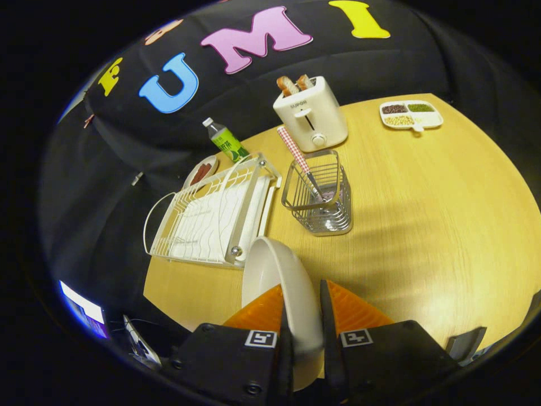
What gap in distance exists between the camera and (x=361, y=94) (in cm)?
50.2

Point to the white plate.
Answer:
(282, 282)

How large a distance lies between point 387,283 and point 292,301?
0.488 feet

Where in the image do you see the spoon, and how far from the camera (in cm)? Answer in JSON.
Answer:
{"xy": [297, 157], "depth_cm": 25.2}

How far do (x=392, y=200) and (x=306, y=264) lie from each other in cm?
16.9

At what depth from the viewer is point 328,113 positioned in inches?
12.37

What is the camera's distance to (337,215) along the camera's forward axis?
22.4cm

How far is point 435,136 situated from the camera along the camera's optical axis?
0.239 metres

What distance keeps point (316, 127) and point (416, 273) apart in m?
0.345

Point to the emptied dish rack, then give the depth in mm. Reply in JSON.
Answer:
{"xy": [208, 220], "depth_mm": 489}

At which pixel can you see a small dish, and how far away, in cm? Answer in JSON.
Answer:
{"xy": [202, 171], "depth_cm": 71.9}

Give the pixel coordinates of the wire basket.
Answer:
[323,201]

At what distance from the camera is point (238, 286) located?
29.7 centimetres

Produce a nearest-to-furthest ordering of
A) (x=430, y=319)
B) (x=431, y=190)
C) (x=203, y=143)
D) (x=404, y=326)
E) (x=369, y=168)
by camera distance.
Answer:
1. (x=404, y=326)
2. (x=430, y=319)
3. (x=431, y=190)
4. (x=369, y=168)
5. (x=203, y=143)

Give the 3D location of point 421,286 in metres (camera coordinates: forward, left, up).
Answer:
(0.134, -0.165, -0.110)

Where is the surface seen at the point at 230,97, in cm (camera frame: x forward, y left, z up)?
(59.5, 18.1, 46.2)

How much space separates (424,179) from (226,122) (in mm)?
740

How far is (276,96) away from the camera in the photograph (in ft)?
1.884

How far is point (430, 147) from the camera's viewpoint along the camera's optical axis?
0.236 m

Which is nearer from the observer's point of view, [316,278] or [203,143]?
[316,278]

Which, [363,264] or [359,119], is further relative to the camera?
[359,119]

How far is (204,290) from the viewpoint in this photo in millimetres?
342
